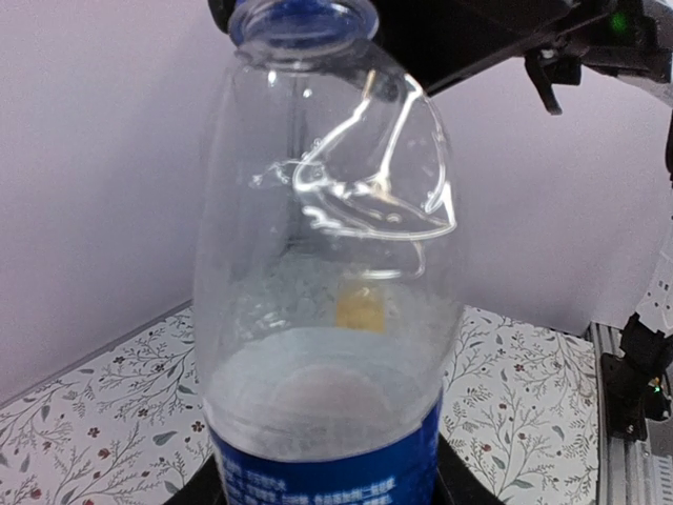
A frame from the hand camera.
Input: Estimate depth: point (170, 276). Answer in mm. No need to be exact.
Output: 623
Input: Tell me which of point (552, 21) and point (124, 104) sits nearer to the lens.
Output: point (552, 21)
Input: Looking at this photo, is point (104, 361) farther from the camera than point (489, 240)? Answer yes or no.
Output: No.
Input: At what distance from the camera does point (518, 408) appear, in mm? No need to be exact.
Output: 420
Input: What's the depth of point (539, 244) in this frame, in mm? No need to be exact.
Output: 624
Input: how far apart point (170, 276) and point (539, 244)
Answer in mm. No need to be exact.
Output: 710
Input: Taking depth into account, what's the distance between point (518, 408) and point (104, 361), in mm? No need to be exact.
Output: 620
Input: how far point (124, 104) from point (489, 240)
Answer in mm. No need to be exact.
Output: 701
